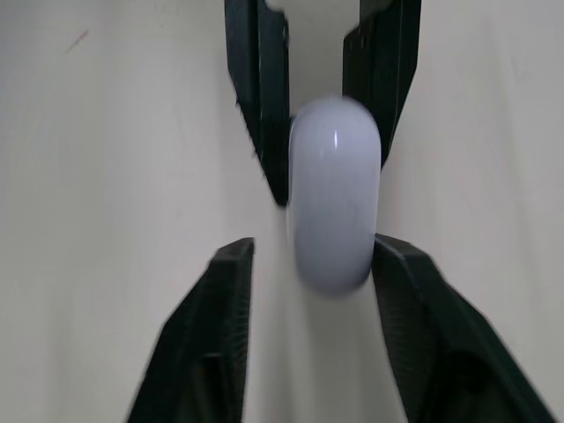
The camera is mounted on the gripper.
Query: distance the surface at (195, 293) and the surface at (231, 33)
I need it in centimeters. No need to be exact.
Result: Approximately 6cm.
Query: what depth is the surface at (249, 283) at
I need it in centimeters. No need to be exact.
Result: Approximately 8cm.
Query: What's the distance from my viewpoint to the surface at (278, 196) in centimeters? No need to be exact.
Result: Approximately 10cm.
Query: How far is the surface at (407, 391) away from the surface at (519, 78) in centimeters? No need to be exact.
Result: Approximately 17cm.
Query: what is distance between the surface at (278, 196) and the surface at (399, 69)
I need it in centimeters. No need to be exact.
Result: Approximately 5cm.
